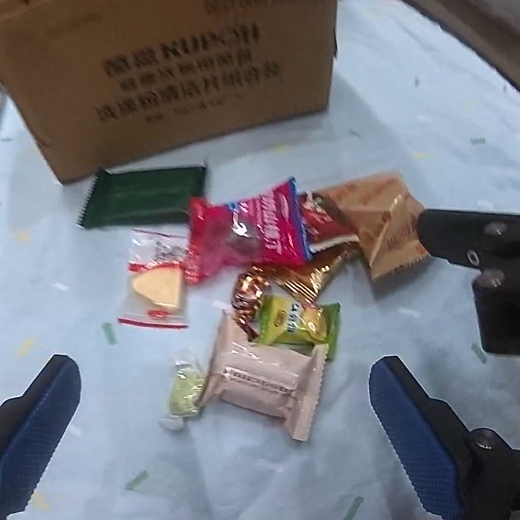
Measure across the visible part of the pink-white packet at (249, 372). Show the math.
Physical size ≈ 5.8 cm
Opposite edges: (210, 359), (320, 397)
Size in the image = √((320 − 210)² + (397 − 359)²) = 116 px
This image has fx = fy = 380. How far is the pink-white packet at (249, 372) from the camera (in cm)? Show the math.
Distance from the camera = focal length × physical size ÷ size in the image = 380 × 5.8 ÷ 116 = 19.0 cm
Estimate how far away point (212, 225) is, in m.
0.222
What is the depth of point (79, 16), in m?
0.179
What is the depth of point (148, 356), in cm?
21.2
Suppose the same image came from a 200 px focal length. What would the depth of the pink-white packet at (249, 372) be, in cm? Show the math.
Distance from the camera = focal length × physical size ÷ size in the image = 200 × 5.8 ÷ 116 = 10.0 cm
